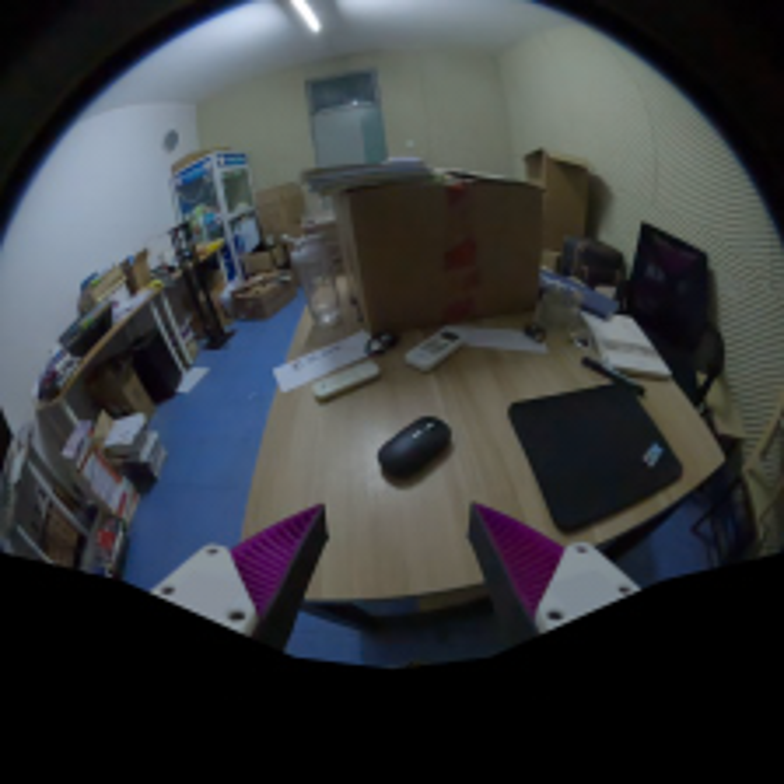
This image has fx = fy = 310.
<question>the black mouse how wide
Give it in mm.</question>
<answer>57</answer>
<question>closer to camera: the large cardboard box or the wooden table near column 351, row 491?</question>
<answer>wooden table</answer>
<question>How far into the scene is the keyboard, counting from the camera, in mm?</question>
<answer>508</answer>
